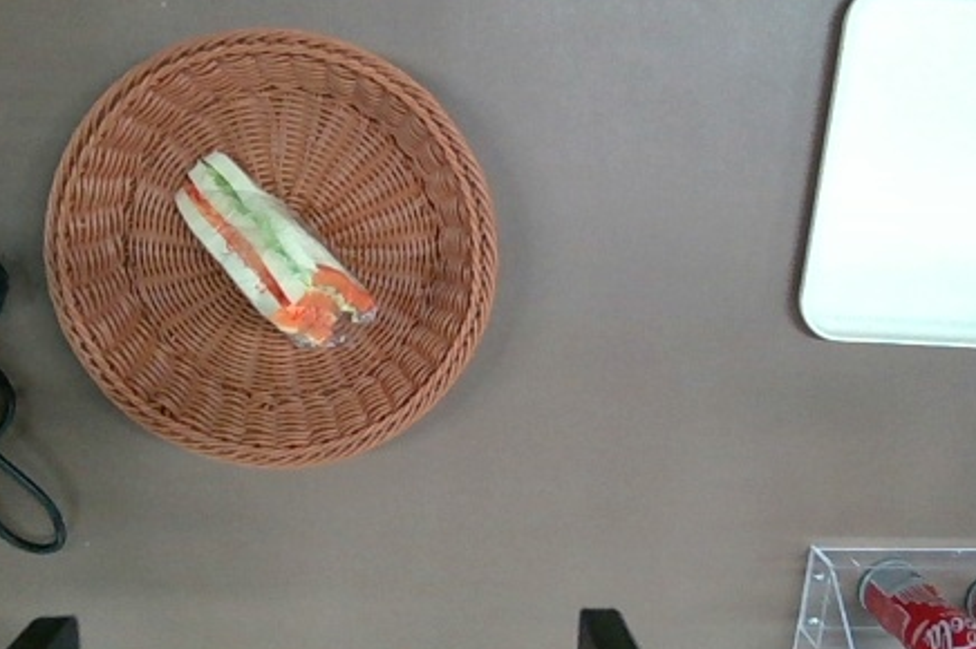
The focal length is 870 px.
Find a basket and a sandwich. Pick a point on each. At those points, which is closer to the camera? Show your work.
Basket: at (135, 283), depth ≈ 60.9 cm
Sandwich: at (276, 249), depth ≈ 52.5 cm
Compare the depths: 52.5 < 60.9
Closer: sandwich
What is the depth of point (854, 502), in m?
0.697
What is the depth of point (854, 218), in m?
0.650
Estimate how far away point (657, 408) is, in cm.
67.0
